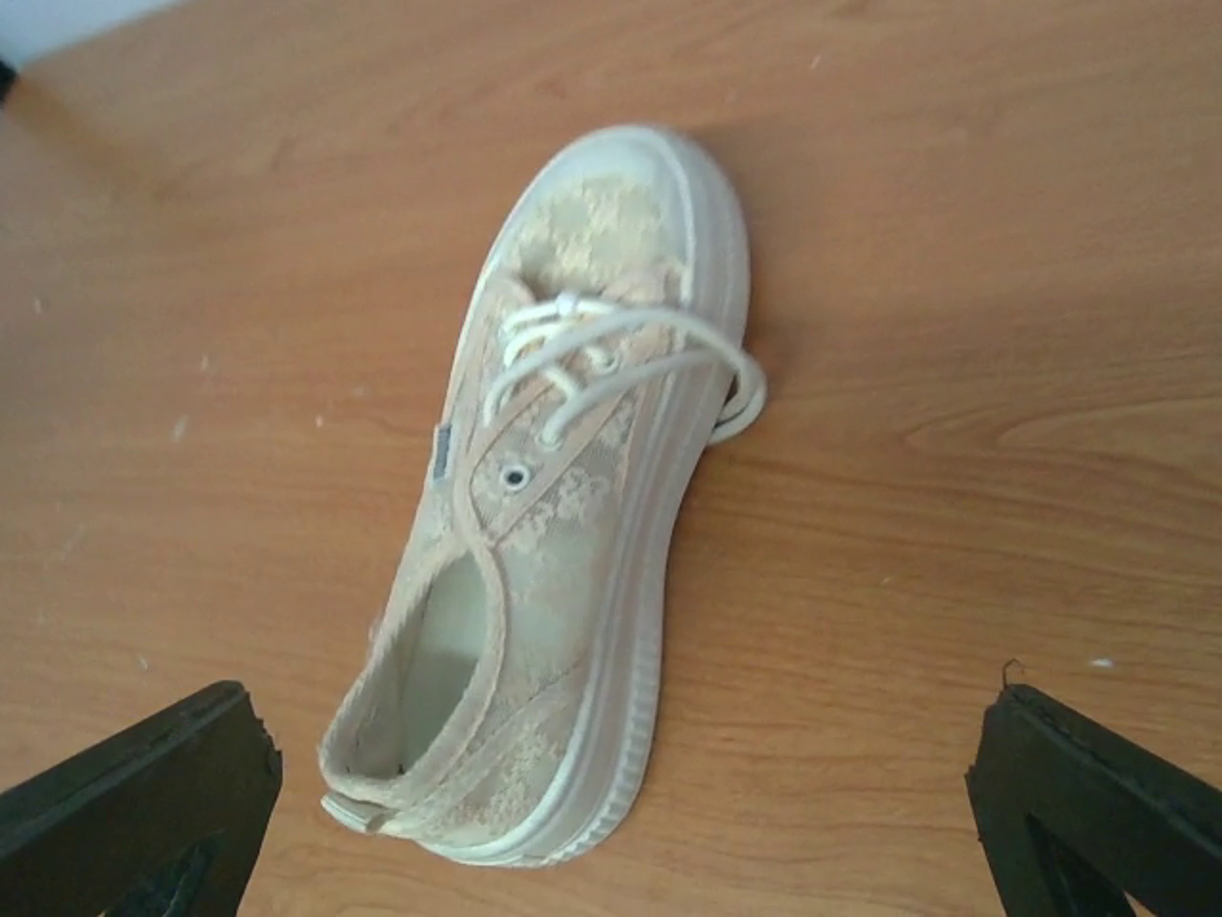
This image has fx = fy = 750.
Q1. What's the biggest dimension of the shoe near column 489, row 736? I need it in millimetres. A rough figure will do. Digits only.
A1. 232

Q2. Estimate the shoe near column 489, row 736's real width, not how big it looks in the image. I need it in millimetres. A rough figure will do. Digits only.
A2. 79

